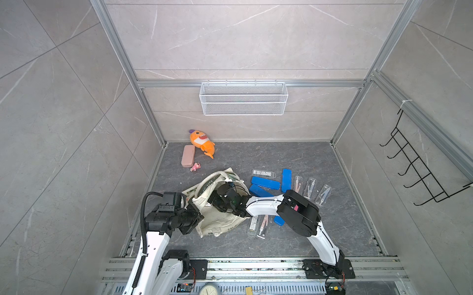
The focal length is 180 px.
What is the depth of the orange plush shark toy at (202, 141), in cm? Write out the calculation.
Endpoints: (189, 132), (215, 150)
Physical span ≈ 21.2 cm
Span in pixels = √((215 − 189)² + (150 − 132)²) = 32 px
Distance from the camera = focal length × physical span ÷ span in pixels = 180 × 21.2 ÷ 32 = 119.2 cm
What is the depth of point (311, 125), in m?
1.178
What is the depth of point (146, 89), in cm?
97.6
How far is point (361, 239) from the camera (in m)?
0.834
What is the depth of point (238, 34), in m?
0.771
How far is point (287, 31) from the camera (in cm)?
76.8
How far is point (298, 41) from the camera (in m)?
0.796
